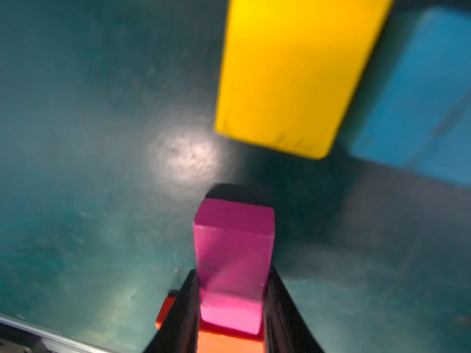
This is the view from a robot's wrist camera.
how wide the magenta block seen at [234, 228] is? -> 3 centimeters
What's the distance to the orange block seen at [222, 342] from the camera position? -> 10 centimeters
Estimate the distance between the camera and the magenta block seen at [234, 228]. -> 7 centimeters
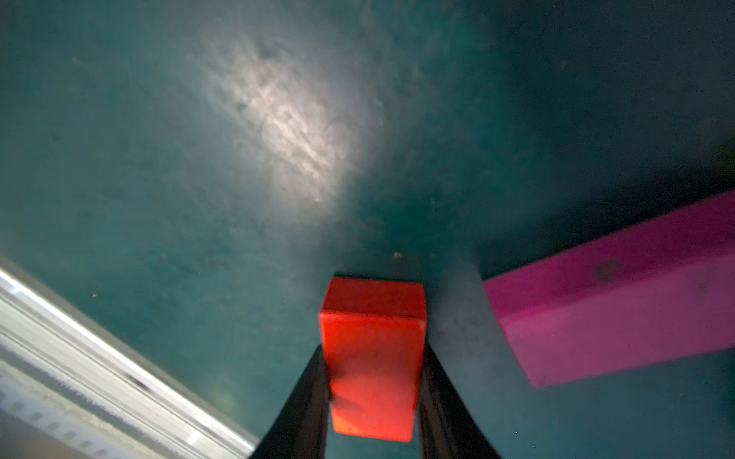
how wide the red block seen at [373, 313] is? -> 3 centimeters
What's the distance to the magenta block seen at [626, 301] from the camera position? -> 6 centimeters
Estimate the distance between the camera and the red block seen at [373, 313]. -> 7 centimeters
